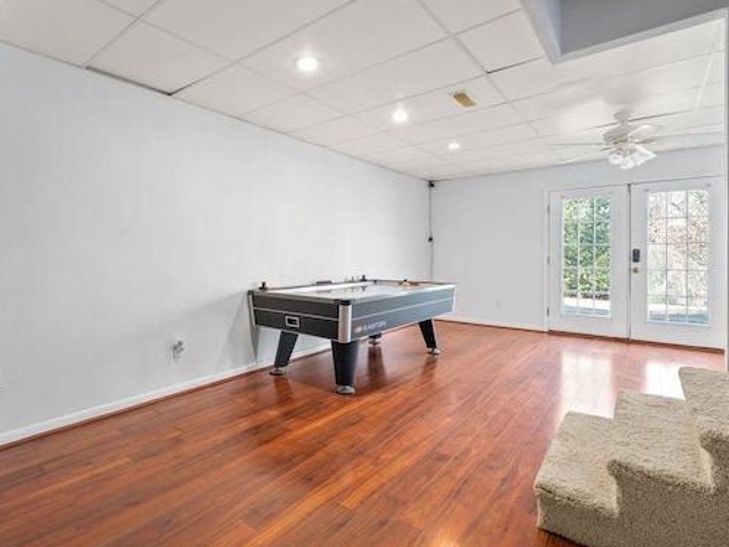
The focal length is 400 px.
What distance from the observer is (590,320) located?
572cm

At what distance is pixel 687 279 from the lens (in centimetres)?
511

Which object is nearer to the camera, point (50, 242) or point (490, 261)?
point (50, 242)

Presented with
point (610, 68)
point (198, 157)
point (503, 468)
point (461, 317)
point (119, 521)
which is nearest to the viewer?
point (119, 521)

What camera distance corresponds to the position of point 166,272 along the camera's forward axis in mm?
3094

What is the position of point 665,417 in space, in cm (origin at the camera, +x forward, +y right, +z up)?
(213, 150, -71)

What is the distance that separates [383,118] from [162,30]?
203 cm

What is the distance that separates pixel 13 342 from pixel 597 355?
531cm

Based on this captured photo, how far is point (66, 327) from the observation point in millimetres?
2537

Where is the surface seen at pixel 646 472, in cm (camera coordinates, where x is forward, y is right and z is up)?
(157, 103, -73)

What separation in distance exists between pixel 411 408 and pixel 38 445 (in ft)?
7.84

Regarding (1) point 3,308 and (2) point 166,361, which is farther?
(2) point 166,361

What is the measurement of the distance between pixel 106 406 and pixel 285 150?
2802 mm

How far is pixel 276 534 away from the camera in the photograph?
1671 mm

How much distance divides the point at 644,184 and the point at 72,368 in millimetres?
6390

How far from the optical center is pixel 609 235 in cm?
556

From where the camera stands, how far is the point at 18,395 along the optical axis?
2337 mm

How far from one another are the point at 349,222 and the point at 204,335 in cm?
240

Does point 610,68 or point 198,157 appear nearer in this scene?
point 610,68

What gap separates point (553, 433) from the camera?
2678mm

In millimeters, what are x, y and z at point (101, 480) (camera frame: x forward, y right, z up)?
(2002, -1341, -1049)

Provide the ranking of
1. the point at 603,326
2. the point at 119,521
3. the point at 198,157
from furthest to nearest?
1. the point at 603,326
2. the point at 198,157
3. the point at 119,521

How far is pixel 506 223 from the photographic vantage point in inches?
248
